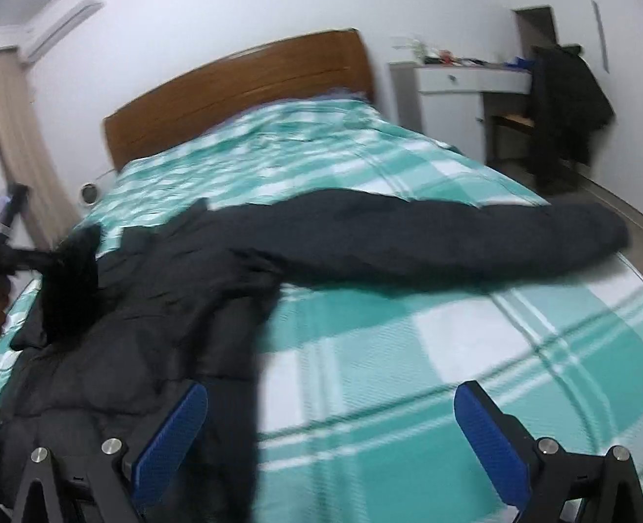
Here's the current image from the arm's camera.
Tell me if the wooden headboard at (237, 90) is farther away than the cover at (433, 370). Answer: yes
distance camera the white desk at (463, 80)
Answer in a sentence. Answer: It's roughly 140 cm from the lens.
Give me the depth of the point at (397, 87). Answer in a sentence. Answer: The point at (397, 87) sits about 174 cm away.
Depth to the point at (422, 256), please. Tell me briefly. Answer: Estimated at 27 cm.
What's the distance from my viewpoint to the point at (537, 106)? Tell me briefly. Answer: Depth: 122 cm.
